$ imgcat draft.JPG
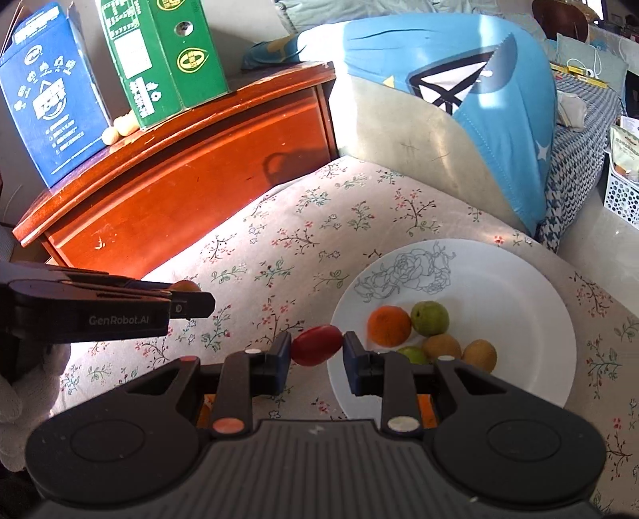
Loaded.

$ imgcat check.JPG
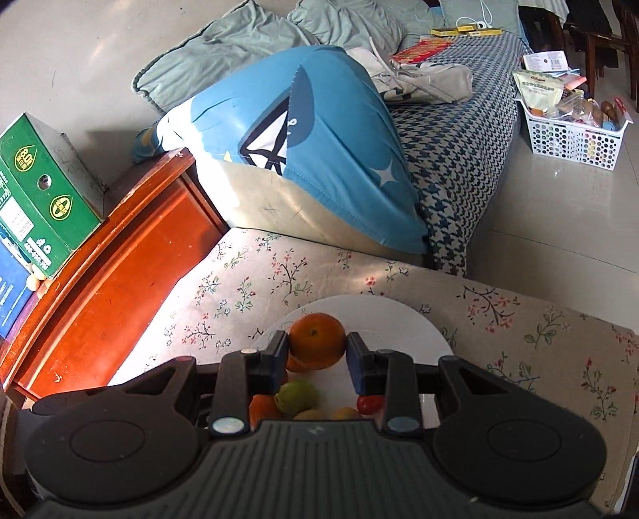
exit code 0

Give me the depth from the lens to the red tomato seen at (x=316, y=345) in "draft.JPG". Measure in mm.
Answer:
139
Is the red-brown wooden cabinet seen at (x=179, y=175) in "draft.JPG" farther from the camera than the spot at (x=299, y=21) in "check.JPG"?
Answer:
Nope
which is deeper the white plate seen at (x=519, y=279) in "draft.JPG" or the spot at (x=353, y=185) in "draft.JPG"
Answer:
spot at (x=353, y=185) in "draft.JPG"
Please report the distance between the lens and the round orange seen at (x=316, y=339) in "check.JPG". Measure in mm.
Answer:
139
